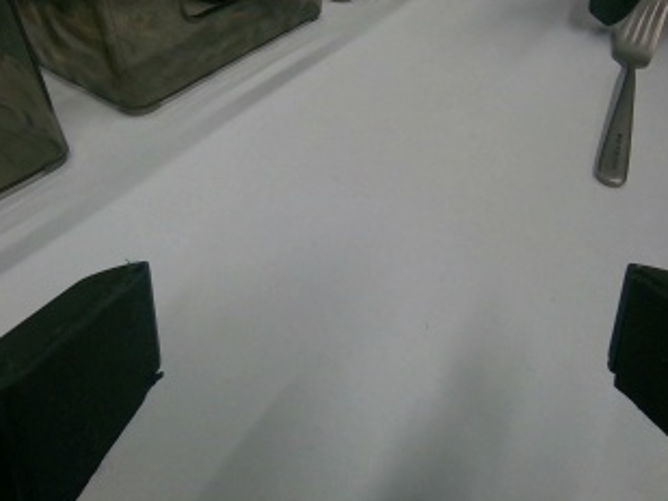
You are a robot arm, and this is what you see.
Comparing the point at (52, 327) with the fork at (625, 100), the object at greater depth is the fork at (625, 100).
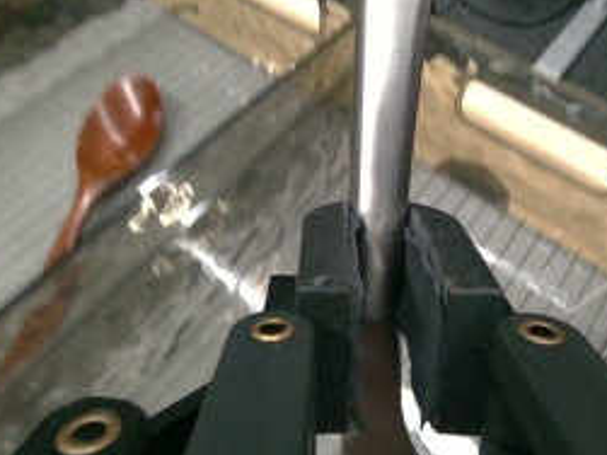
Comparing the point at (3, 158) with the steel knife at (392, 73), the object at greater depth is the point at (3, 158).
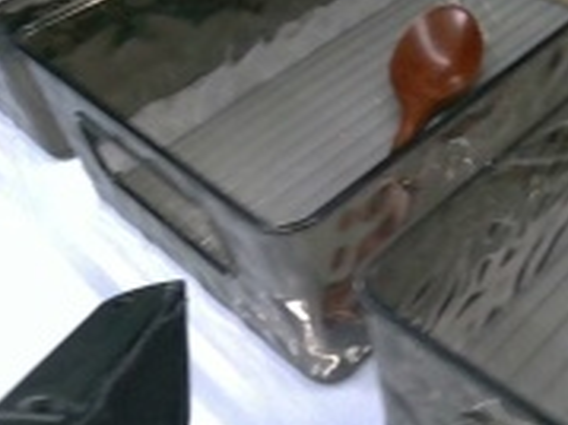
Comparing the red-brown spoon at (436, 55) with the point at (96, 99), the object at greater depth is the red-brown spoon at (436, 55).
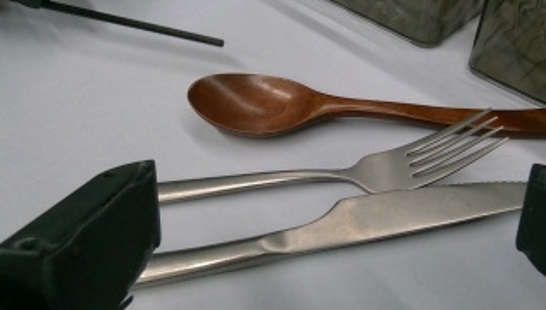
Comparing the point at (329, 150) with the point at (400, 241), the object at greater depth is the point at (329, 150).
